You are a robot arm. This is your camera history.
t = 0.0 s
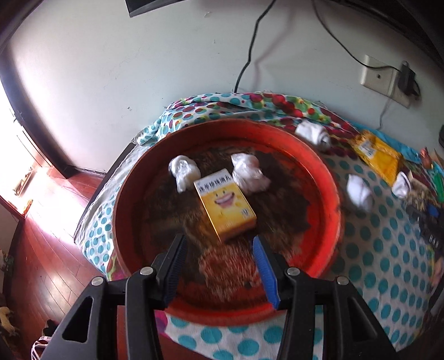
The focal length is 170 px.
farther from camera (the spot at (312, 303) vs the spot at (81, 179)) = The spot at (81, 179)
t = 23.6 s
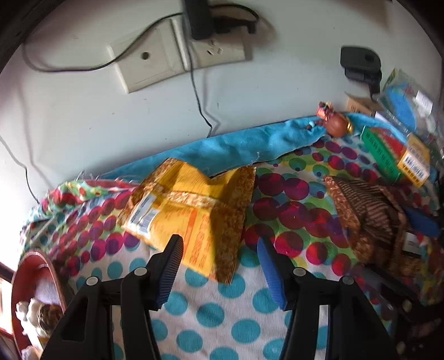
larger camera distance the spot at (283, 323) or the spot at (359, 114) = The spot at (359, 114)
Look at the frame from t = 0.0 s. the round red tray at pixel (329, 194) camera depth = 20 cm
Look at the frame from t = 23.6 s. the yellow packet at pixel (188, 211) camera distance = 14 cm
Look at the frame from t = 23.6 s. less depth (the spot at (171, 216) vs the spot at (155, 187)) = The spot at (171, 216)
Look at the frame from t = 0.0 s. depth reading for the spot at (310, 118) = 34 cm
